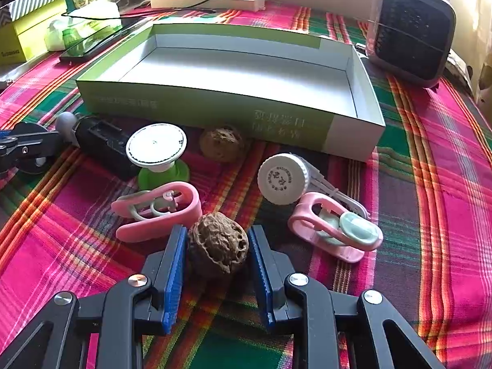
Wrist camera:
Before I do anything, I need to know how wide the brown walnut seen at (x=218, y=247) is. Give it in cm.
It's about 2.7 centimetres across.
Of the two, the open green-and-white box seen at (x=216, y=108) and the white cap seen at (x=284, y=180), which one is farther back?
The open green-and-white box.
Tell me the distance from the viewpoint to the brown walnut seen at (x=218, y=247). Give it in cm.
Depth: 10.1 centimetres.
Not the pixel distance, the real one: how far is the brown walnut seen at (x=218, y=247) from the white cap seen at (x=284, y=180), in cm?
Just about 5.0 centimetres.
